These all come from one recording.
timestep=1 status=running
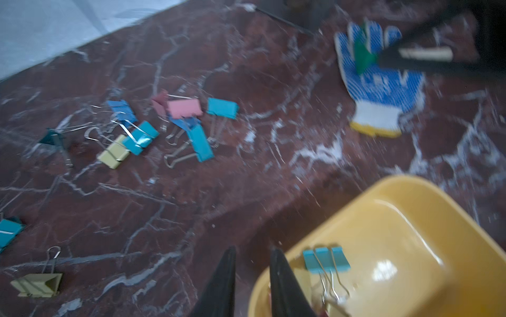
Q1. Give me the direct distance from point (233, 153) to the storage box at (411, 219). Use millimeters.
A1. Approx. 263 mm.

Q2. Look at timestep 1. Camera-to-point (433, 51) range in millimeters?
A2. Approx. 298 mm.

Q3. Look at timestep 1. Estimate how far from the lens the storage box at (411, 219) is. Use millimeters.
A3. Approx. 236 mm.

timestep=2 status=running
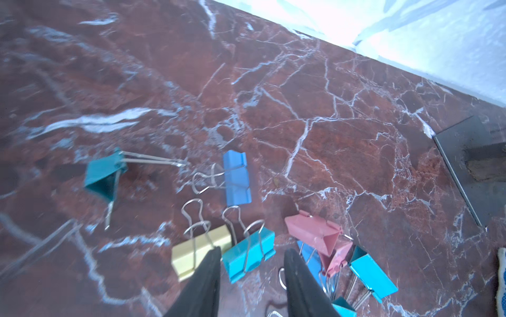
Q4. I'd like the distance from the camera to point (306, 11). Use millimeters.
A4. Approx. 282 mm.

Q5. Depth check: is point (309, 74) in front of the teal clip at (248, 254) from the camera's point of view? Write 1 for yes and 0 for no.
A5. 0

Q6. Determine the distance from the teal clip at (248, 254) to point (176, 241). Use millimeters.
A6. Approx. 68 mm.

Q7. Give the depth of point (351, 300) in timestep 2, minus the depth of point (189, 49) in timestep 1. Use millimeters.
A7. -171 mm.

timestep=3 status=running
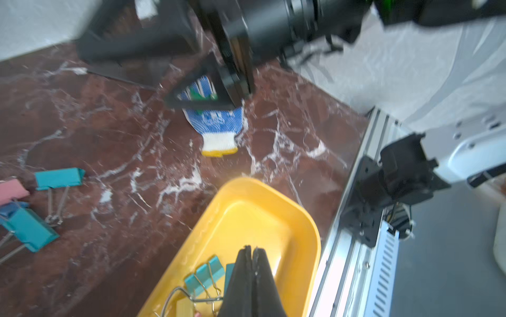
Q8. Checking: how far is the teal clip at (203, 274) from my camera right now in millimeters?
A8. Approx. 247 mm.

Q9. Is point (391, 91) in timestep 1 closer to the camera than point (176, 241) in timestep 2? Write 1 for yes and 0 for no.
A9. 0

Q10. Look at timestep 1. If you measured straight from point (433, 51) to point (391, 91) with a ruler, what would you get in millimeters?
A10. Approx. 95 mm.

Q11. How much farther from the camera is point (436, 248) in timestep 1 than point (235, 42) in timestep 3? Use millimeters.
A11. 112 mm.

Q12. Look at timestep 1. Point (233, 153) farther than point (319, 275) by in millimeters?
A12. Approx. 64 mm.

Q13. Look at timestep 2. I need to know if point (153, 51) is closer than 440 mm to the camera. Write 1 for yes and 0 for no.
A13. 1

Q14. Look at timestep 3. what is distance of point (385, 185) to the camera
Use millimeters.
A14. Approx. 323 mm.

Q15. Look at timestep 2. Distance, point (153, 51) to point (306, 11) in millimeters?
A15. Approx. 238 mm.

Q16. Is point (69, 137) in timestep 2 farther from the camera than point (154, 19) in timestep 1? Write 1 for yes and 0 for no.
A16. 0

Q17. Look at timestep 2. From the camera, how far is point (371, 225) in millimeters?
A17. Approx. 227 mm.

